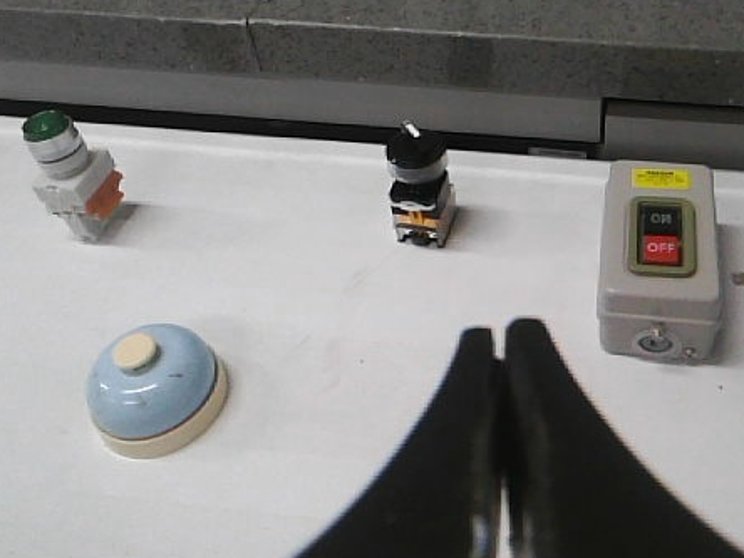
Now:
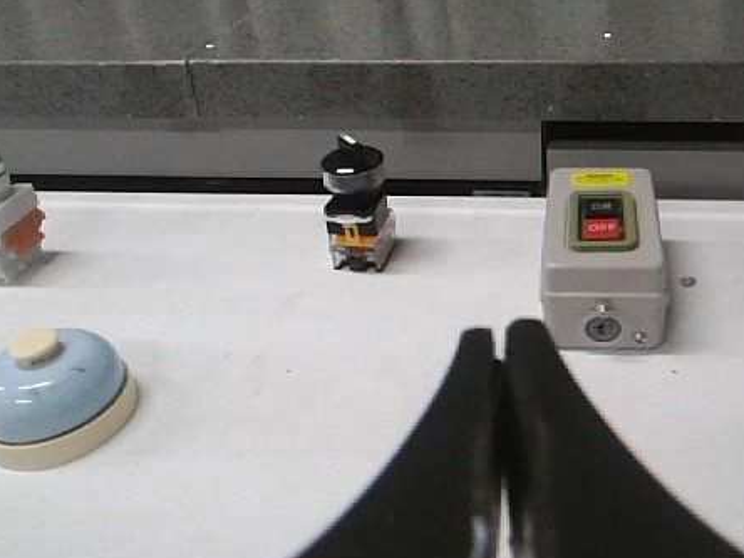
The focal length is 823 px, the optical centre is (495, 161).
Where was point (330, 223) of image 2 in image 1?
[395, 208]
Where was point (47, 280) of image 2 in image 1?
[130, 238]
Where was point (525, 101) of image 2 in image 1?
[587, 78]
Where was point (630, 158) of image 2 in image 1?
[692, 132]
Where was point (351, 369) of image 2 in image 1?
[418, 363]
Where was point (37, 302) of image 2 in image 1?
[124, 265]
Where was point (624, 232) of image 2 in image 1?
[682, 255]
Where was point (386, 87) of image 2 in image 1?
[447, 57]
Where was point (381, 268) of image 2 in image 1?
[442, 244]
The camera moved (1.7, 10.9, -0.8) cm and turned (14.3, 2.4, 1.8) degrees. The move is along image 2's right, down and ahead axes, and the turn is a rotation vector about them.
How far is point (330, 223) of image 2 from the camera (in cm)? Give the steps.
Same point in image 1: (395, 208)
Lens distortion: small
Corrected for the turn = (395, 208) rotated by (-14.3, -2.4, -1.8) degrees = (359, 426)
Disparity in y = 426 - 223 = 203 px
Pixels from centre = 426 - 161 = 265 px
Depth = (focal length * move down - pixels from centre * move ahead) / disparity = (823 * 10.9 - 265 * (-0.8)) / 203 = (8970.7 - (-212)) / 203 = 9182.7 / 203 = 45.2 cm
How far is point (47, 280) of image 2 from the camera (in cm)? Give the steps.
Same point in image 1: (130, 238)
Lens distortion: small
Corrected for the turn = (130, 238) rotated by (-14.3, -2.4, -1.8) degrees = (71, 472)
Disparity in y = 472 - 280 = 192 px
Pixels from centre = 472 - 161 = 311 px
Depth = (focal length * move down - pixels from centre * move ahead) / disparity = (823 * 10.9 - 311 * (-0.8)) / 192 = (8970.7 - (-248.8)) / 192 = 9219.5 / 192 = 48.0 cm
